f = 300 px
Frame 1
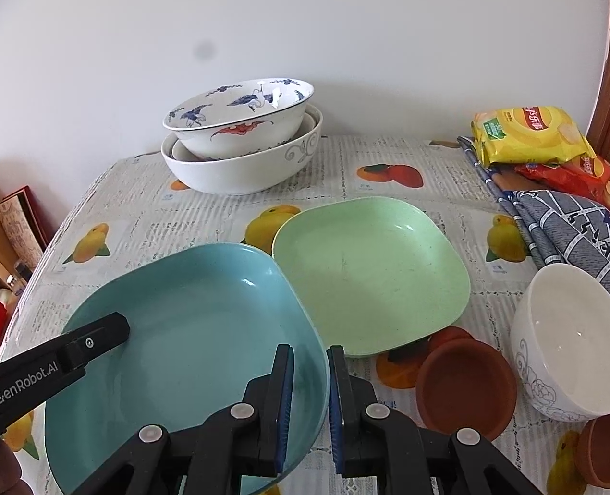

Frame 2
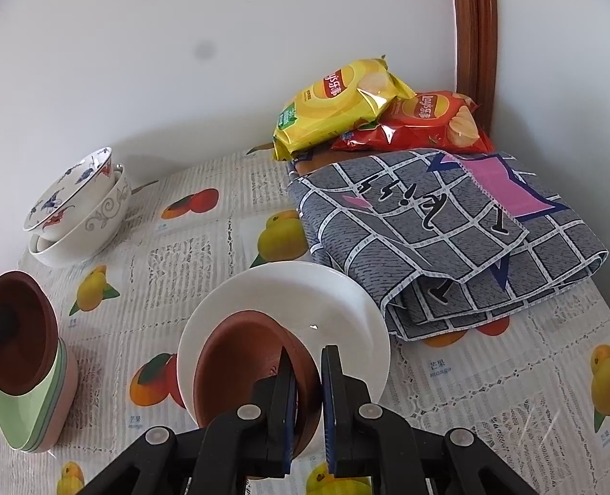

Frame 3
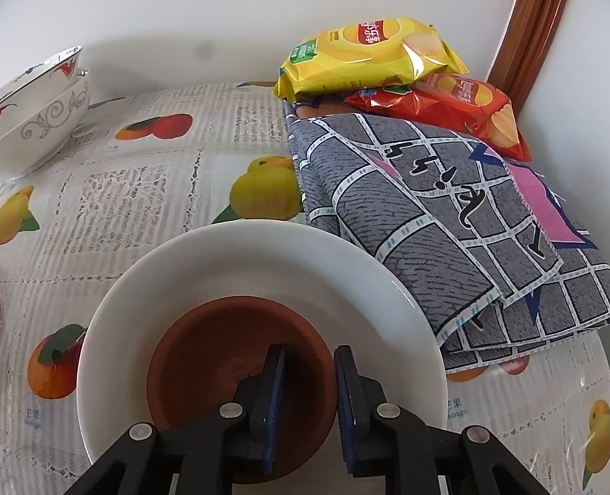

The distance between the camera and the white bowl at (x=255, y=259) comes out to 11.5 centimetres.
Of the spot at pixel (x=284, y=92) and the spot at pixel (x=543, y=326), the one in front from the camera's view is the spot at pixel (x=543, y=326).
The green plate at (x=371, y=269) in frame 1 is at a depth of 25.1 centimetres.
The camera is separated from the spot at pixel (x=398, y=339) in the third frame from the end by 20.0 centimetres.
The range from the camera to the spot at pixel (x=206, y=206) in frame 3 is 19.8 centimetres.
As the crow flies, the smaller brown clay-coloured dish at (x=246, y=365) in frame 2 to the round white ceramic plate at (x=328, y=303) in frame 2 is 7.2 centimetres.
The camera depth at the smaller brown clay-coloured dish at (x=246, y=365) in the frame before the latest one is 13.2 centimetres.
